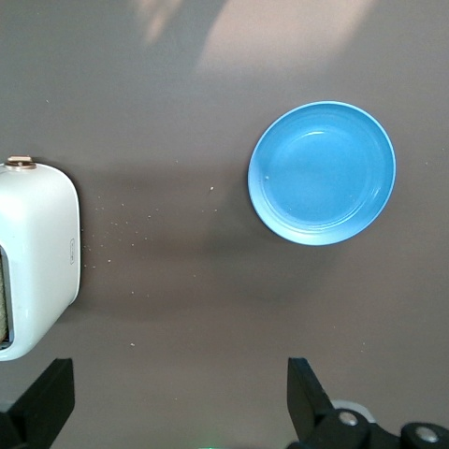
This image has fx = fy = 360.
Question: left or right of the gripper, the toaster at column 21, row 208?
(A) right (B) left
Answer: (B)

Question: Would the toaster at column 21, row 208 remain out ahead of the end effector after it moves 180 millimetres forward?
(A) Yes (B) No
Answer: (A)

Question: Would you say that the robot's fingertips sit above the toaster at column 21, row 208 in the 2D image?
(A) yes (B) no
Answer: (B)

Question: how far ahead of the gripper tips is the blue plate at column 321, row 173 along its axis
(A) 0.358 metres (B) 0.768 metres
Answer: (A)

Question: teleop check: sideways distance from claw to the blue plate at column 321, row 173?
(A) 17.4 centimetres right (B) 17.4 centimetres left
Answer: (A)

